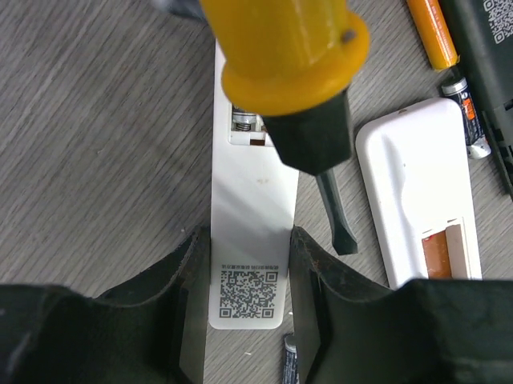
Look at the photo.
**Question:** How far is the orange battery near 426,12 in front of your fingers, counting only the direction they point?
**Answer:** 6.1 centimeters

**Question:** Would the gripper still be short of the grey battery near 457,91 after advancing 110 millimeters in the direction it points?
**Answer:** no

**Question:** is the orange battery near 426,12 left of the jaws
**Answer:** no

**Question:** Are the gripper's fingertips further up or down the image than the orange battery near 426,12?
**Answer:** down

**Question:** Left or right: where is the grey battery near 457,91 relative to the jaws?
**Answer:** right

